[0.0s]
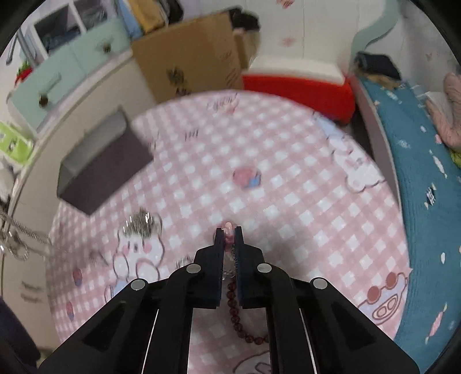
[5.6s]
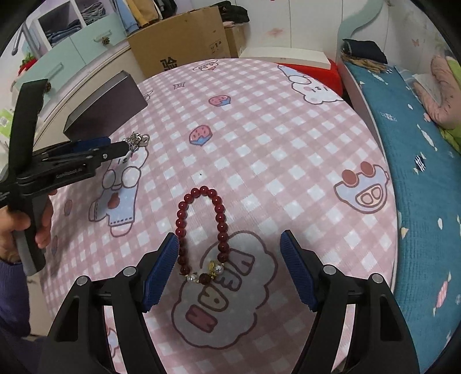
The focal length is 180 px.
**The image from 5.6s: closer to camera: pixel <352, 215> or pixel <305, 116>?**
pixel <352, 215>

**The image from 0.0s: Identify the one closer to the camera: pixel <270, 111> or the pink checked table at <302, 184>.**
the pink checked table at <302, 184>

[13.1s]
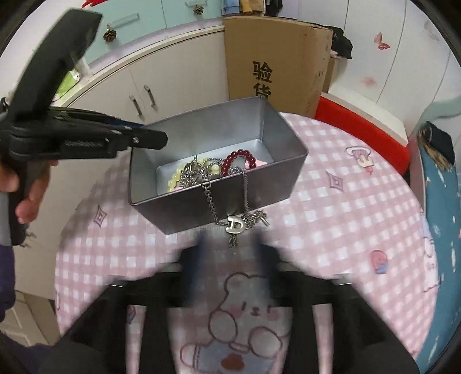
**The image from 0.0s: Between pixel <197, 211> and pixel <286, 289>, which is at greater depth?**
pixel <197, 211>

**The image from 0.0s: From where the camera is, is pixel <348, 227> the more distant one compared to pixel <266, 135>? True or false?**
false

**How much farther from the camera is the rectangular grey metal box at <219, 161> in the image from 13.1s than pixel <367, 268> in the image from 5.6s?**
115 millimeters

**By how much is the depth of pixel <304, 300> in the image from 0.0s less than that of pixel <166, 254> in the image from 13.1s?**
99 millimeters

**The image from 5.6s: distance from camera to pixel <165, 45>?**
about 629 millimeters

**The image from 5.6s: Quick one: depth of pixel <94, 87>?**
about 576 millimeters

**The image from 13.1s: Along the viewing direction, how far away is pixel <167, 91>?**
about 635 millimeters

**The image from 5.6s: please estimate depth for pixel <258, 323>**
about 96 millimeters

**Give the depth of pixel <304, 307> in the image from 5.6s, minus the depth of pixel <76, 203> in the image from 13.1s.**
-438 millimeters

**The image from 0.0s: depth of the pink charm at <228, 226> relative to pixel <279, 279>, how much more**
about 98 millimeters

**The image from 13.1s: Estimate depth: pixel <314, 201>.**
about 179 millimeters

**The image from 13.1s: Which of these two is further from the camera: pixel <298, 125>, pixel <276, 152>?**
pixel <298, 125>

